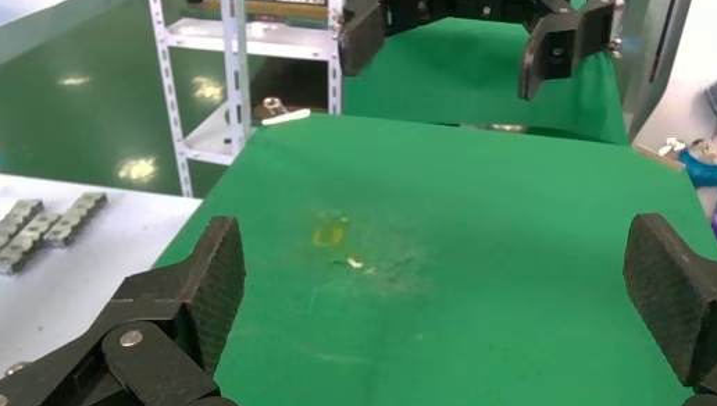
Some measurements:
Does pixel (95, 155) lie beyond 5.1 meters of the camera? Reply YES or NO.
NO

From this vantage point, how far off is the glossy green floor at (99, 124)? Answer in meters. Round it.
Roughly 2.25 meters

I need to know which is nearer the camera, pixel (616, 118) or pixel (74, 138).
Pixel (616, 118)

